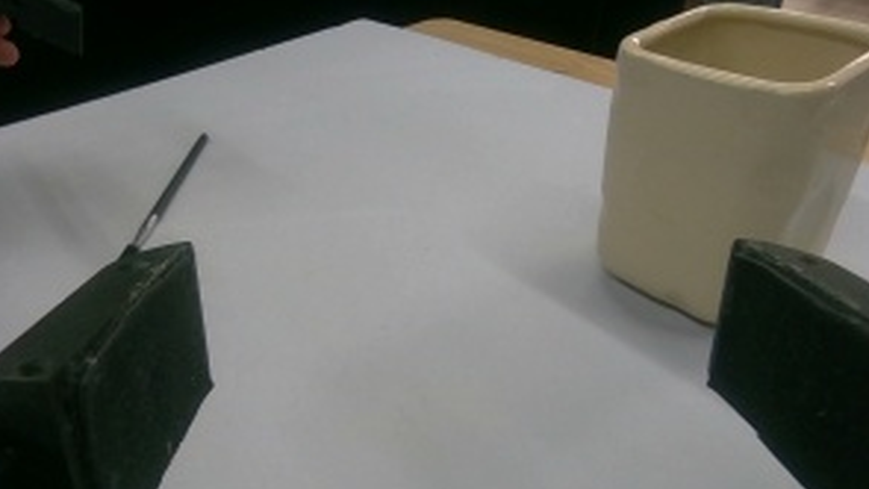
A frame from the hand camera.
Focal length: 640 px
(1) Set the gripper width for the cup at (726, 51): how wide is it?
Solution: Around 9.7 cm, I'd say.
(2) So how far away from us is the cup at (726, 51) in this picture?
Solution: About 28.1 cm.
